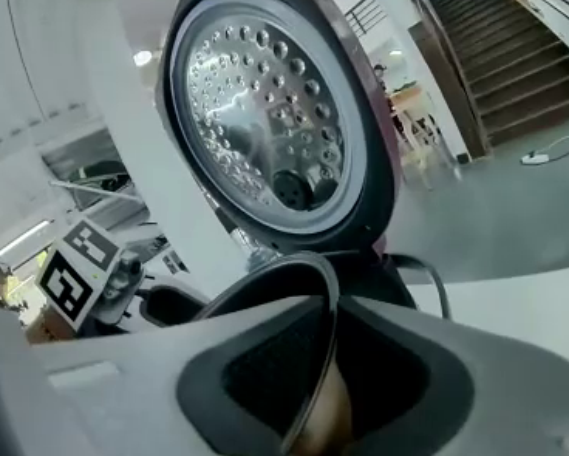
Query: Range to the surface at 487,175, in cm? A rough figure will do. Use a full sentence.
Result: The estimated depth of the surface at 487,175 from the camera is 126 cm.
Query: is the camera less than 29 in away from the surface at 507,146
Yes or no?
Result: No
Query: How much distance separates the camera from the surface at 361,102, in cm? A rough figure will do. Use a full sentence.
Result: In camera coordinates, the surface at 361,102 has a depth of 11 cm.
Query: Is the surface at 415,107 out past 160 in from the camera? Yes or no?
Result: No
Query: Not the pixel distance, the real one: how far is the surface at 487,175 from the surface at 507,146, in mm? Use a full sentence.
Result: The actual distance between the surface at 487,175 and the surface at 507,146 is close to 457 mm.
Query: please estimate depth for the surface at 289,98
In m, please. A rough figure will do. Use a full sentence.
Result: The camera sees the surface at 289,98 at a depth of 0.15 m.
